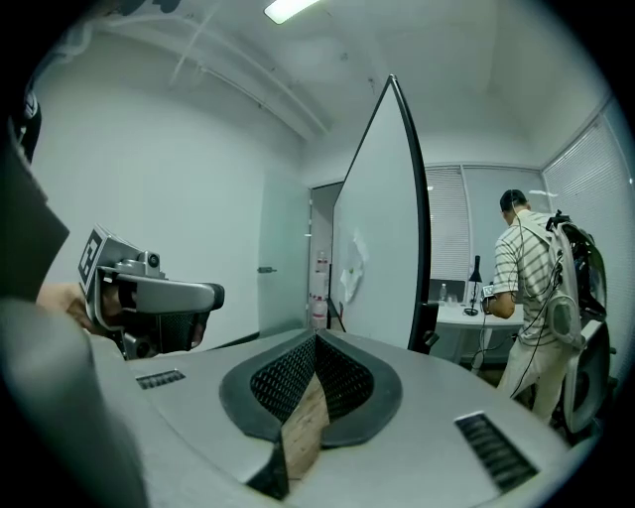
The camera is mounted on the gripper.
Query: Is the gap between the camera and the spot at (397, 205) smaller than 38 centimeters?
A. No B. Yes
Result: B.
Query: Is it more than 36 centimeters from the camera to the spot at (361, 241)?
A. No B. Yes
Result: B.
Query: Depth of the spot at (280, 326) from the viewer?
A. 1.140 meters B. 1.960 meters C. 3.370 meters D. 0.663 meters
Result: B.
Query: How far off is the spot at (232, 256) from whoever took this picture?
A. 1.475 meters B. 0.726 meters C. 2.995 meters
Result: A.
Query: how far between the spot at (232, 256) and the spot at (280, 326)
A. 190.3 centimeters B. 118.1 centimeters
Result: B.
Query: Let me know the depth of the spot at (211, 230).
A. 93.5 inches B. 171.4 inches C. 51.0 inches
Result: C.
